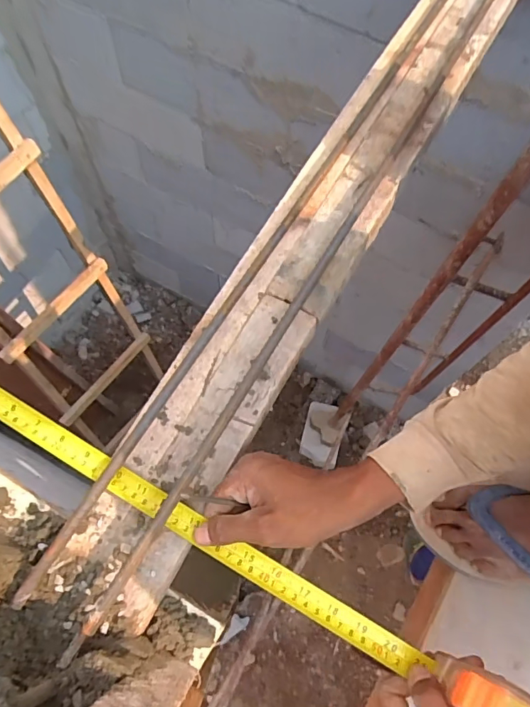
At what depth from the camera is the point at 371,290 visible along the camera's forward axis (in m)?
1.53

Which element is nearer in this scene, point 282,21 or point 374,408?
point 282,21

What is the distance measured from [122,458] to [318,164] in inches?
14.25

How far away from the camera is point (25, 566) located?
0.34 metres

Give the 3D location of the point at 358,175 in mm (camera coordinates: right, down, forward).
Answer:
(96, -174, 506)

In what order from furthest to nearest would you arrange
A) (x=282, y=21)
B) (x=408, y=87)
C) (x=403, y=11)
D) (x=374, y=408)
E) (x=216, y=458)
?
1. (x=374, y=408)
2. (x=282, y=21)
3. (x=403, y=11)
4. (x=408, y=87)
5. (x=216, y=458)

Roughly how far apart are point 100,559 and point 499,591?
40.8 cm

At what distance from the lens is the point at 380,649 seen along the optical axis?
32.1 centimetres

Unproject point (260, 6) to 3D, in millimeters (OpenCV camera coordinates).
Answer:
(-10, -754, 1156)

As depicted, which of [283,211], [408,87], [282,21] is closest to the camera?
[283,211]

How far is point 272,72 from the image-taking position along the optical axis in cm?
124.4

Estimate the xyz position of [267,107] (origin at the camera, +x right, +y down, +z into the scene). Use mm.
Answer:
(7, -635, 1347)

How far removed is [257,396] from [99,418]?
2.02 m

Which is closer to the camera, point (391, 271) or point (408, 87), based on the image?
point (408, 87)

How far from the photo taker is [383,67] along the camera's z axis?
0.57 meters

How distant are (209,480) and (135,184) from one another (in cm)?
180.4

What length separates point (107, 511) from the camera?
1.191 ft

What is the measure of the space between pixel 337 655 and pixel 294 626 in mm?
237

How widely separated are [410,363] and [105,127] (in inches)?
58.10

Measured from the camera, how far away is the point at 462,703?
0.871 ft

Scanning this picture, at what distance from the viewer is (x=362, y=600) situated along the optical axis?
2.02 metres

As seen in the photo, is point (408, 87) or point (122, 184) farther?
point (122, 184)

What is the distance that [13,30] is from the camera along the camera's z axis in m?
1.60
